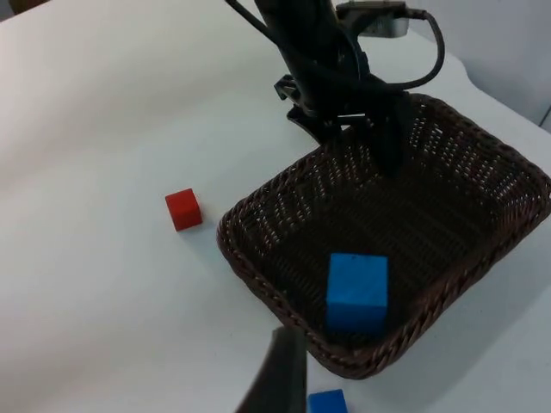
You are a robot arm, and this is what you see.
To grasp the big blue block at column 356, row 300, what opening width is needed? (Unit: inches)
About 2.0 in, judging by the image.
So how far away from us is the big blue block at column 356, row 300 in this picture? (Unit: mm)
Roughly 439 mm.
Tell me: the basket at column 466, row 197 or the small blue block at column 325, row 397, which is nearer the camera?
It looks like the small blue block is nearer.
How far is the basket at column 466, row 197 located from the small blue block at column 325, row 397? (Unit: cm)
The distance is about 27.7 cm.
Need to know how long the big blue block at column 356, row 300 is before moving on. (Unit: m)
I'd guess 0.070 m.
